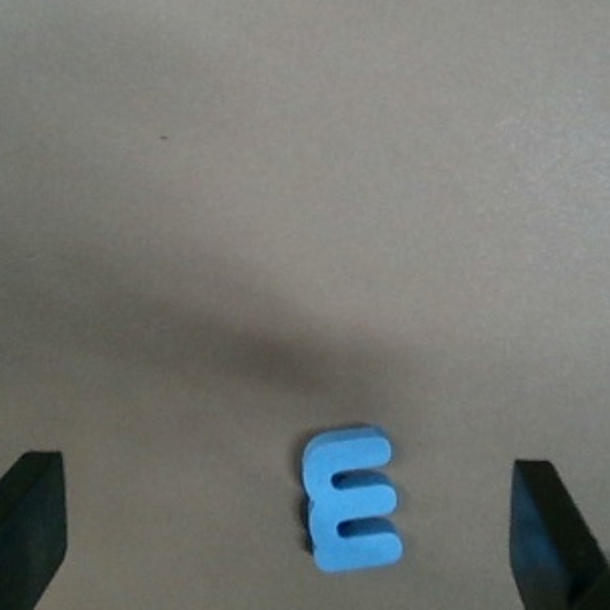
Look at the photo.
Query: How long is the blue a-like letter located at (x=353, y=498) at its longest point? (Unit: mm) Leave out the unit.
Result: 38
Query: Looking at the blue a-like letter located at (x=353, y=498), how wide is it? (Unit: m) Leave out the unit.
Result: 0.022
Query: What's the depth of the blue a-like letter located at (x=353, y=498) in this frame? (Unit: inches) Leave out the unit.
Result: 8.1
